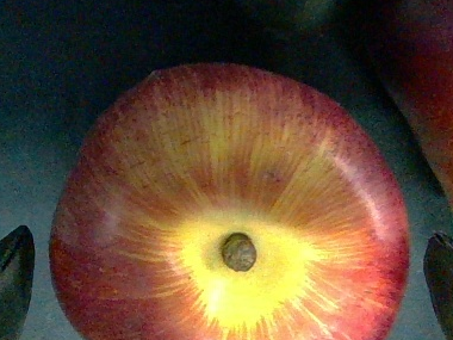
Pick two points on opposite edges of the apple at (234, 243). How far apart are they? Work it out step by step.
True span ≈ 6.9 cm
Opposite edges: (68, 179), (397, 307)
Apparent span = sqrt((397 - 68)^2 + (307 - 179)^2) = 353 px
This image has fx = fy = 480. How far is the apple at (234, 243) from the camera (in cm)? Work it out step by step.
Depth = focal length * true span / apparent span = 480 * 6.9 / 353 = 9.4 cm
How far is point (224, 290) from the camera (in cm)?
8.7
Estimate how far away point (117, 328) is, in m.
0.087
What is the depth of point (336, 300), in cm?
8.8
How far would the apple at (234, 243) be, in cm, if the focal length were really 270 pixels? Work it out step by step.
Depth = focal length * true span / apparent span = 270 * 6.9 / 353 = 5.3 cm
